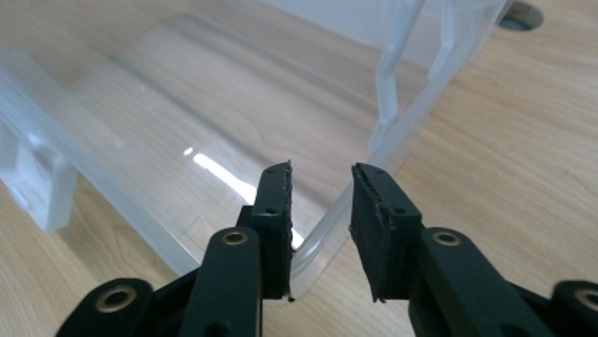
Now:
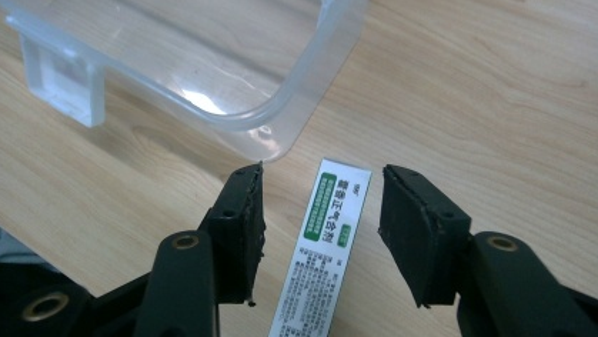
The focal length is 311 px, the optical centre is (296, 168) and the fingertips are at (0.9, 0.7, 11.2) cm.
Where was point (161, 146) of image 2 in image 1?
[143, 257]
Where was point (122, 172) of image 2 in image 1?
[84, 284]
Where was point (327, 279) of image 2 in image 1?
out of view
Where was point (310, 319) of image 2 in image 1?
out of view
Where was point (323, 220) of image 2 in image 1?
out of view
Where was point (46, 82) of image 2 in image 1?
[22, 164]
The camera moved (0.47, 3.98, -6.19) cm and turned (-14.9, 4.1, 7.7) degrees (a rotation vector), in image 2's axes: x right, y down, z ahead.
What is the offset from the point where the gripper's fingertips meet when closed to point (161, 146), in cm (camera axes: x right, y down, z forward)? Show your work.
Match in image 1: (143, 257)
Lens distortion: small
With the camera's turn undone = (143, 257) rotated by (14.9, -4.1, -7.7) degrees = (130, 196)
Disparity in y = 196 − 146 = 50 px
Pixels from centre = 196 − 168 = 28 px
Depth = (focal length × move down − pixels from centre × move ahead) / disparity = (311 × 3.98 − 28 × (-6.19)) / 50 = (1237.78 − (-173.32)) / 50 = 1411.1 / 50 = 28.2 cm
Right of the camera = (x − centre x) × depth / focal length = (161 − 296) × 28.2 / 311 = -12.2 cm
Down from the camera = (y − centre y) × depth / focal length = (146 − 168) × 28.2 / 311 = -2.0 cm
From the fingertips = (right, down, depth) − fingertips = (-12.2, -2.0, 28.2) − (0.9, 0.7, 11.2) = (-13.1, -2.7, 17.0) cm
Is that point where the fingertips would close? no
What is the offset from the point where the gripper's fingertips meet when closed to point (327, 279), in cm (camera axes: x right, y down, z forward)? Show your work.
Match in image 1: out of view, so can't triangulate
Depth by eye ≈ 15.3 cm
Right of the camera = (x − centre x) × depth / focal length = (327 − 296) × 15.3 / 311 = 1.5 cm
Down from the camera = (y − centre y) × depth / focal length = (279 − 168) × 15.3 / 311 = 5.5 cm
From the fingertips = (right, down, depth) − fingertips = (1.5, 5.5, 15.3) − (0.9, 0.7, 11.2) = (0.6, 4.8, 4.1) cm
Is that point where the fingertips would close? no
